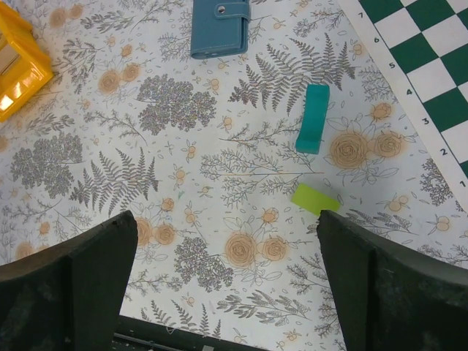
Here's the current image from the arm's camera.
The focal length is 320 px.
| the card holder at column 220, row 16 side-to-side offset from the fingertips | Left by 0.011 meters. |
| forward distance from fingertips along the approach axis to the card holder | 0.345 meters. |
